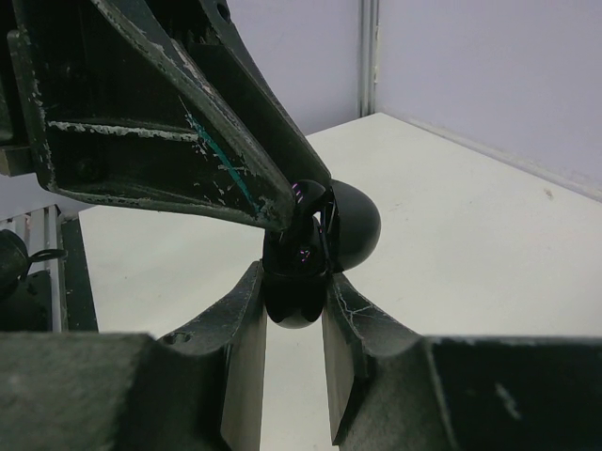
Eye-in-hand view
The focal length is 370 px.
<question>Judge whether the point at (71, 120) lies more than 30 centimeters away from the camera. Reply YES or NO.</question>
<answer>NO.</answer>
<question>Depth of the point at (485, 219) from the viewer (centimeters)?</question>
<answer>About 54.0 centimeters.</answer>
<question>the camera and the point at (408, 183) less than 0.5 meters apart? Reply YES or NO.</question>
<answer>NO.</answer>
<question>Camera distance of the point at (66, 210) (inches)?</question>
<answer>About 27.3 inches.</answer>
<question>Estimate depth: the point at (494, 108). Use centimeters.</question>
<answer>About 64.8 centimeters.</answer>
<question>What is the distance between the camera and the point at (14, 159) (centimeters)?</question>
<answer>About 11.6 centimeters.</answer>
